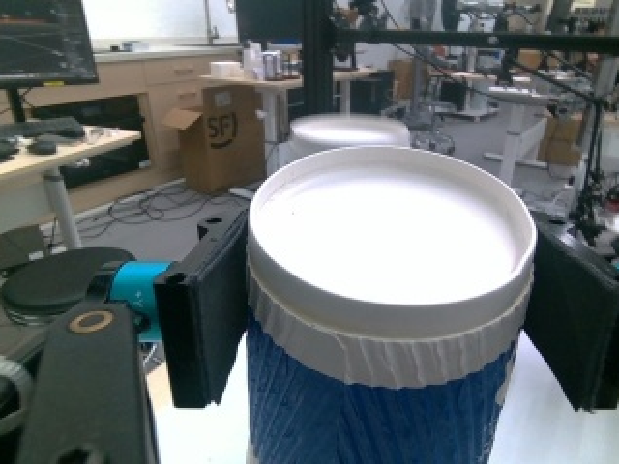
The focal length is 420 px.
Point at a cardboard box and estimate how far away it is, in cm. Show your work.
Location: (213, 136)
Edges: (208, 87), (234, 184)
Size in pixels = √((234 - 208)² + (184 - 87)²) = 100 px
Physical size ≈ 61.1 cm
Distance = focal length × physical size / size in pixels = 420 × 61.1 / 100 = 256.6 cm
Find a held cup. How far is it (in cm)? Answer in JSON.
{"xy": [387, 319], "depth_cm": 7.0}
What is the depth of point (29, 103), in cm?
204.1
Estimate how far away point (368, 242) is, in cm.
8.8
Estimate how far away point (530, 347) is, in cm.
56.3
